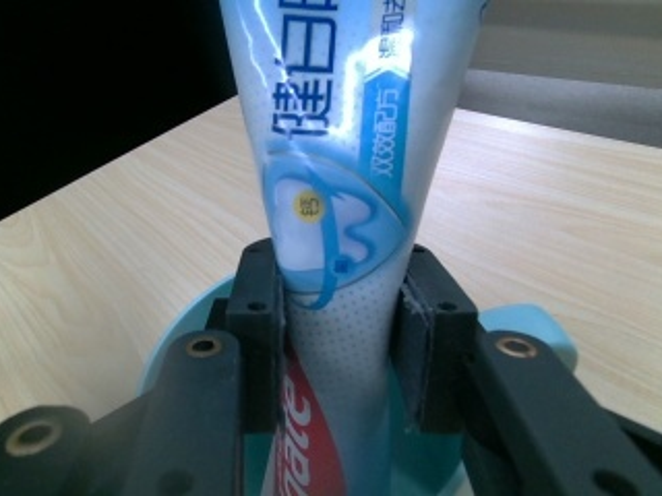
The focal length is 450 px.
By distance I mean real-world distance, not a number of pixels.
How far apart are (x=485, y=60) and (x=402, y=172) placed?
1.421 metres

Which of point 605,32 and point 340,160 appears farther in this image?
point 605,32

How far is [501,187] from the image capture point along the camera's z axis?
0.316m

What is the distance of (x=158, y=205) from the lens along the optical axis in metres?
0.367

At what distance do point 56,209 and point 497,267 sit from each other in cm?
36.9

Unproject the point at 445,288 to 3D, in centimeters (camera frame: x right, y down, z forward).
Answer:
(2.1, 0.7, 8.3)

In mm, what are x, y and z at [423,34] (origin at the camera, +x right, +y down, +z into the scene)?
(14, -33, 69)

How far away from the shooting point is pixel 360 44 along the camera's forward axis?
68 millimetres

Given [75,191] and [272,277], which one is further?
[75,191]

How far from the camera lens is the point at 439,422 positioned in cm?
8.0

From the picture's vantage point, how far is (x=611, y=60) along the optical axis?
1135mm

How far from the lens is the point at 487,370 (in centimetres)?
6.8

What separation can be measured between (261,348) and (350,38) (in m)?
0.050

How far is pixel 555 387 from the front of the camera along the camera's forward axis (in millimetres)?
63

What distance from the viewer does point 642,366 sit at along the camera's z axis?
8.12 inches

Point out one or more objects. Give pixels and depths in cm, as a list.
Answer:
- toothpaste tube [342, 156]: 7.2 cm

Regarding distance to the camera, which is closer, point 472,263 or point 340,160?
point 340,160

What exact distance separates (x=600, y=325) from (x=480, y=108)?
1.333 meters
